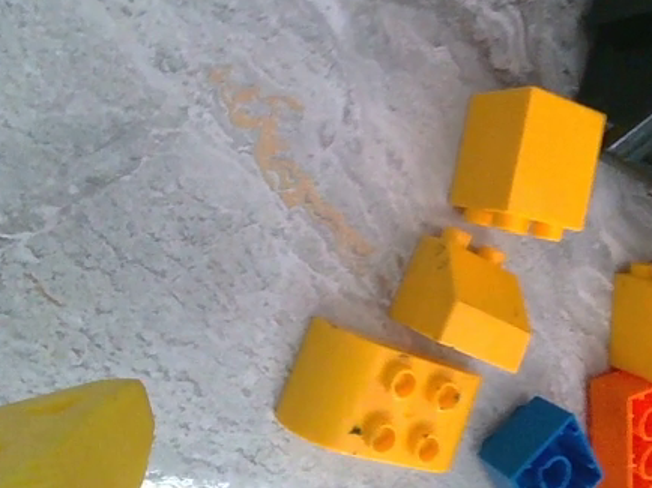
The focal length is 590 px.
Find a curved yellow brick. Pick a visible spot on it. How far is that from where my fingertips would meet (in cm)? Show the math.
Where the fingertips would meet: at (419, 413), depth ≈ 9.3 cm
Curved yellow brick: at (379, 394), depth ≈ 16.8 cm
Forward = object depth - fingertip depth = 16.8 - 9.3 = 7.5 cm
Right of the fingertips ≈ -1.0 cm
Down from the fingertips ≈ 2.3 cm
Distance = sqrt(forward^2 + right^2 + down^2) = sqrt(7.5^2 + (-1.0)^2 + 2.3^2) = 7.9 cm
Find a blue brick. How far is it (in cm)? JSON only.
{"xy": [552, 466], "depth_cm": 20.6}
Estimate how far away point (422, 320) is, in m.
0.17
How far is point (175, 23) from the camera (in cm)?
15.3
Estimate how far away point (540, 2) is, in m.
0.21
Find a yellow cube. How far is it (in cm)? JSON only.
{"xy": [528, 162], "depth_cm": 17.4}
